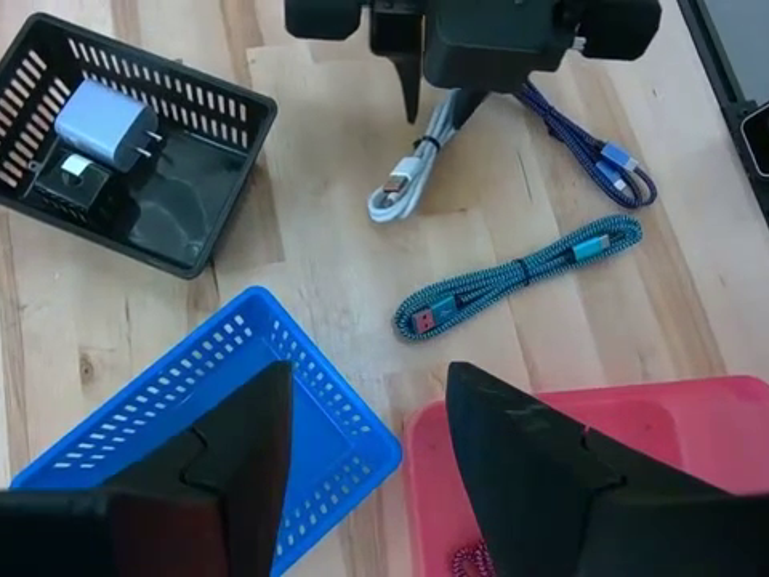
### What is the full left/right, up/down, forward/back move of the jaws toward the white charger? [mm] Roughly is fine. Say it as you would aloud.
one hundred forty-five millimetres to the left, forty-five millimetres up and two hundred twenty-six millimetres forward

### What is the Euclidean distance from the gripper fingertips to the pink bin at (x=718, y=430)? [mm] Roughly is fine. Say it as you would aloud.
two hundred eighty-eight millimetres

